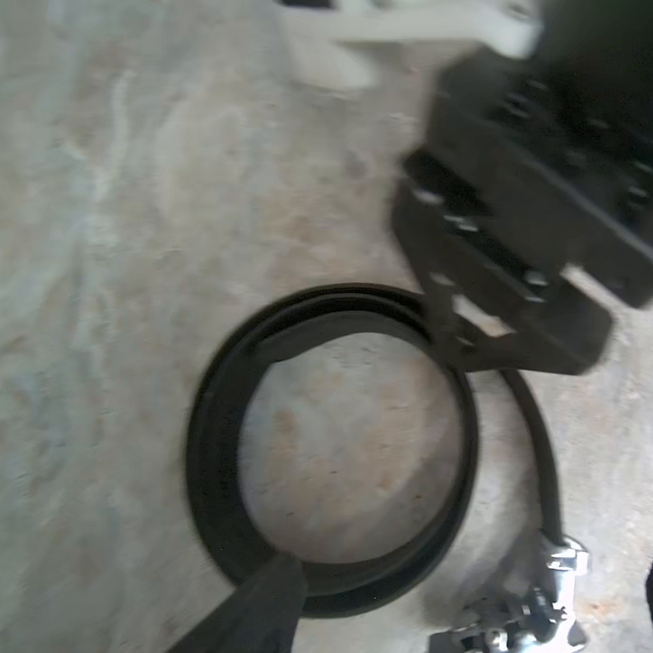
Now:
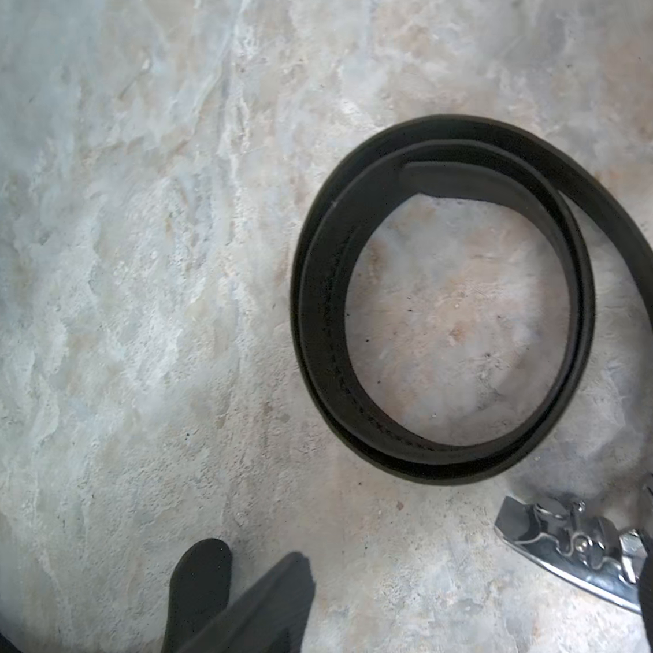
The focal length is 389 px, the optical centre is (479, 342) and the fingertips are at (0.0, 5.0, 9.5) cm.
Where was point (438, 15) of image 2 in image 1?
[318, 207]
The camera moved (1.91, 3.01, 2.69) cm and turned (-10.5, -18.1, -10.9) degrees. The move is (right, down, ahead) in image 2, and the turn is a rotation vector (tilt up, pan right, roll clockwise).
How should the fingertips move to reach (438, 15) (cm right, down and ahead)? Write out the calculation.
Match in image 1: (318, 207)
Lens distortion: small, but non-square pixels can throw off triangulation
Depth ≈ 19.8 cm
Right of the camera ≈ -2.1 cm
Down from the camera ≈ -15.6 cm
From the fingertips = (right, down, depth) - fingertips = (-2.1, -15.6, 19.8) - (0.0, 5.0, 9.5) = (-2.1, -20.6, 10.3) cm
Between the fingers? no
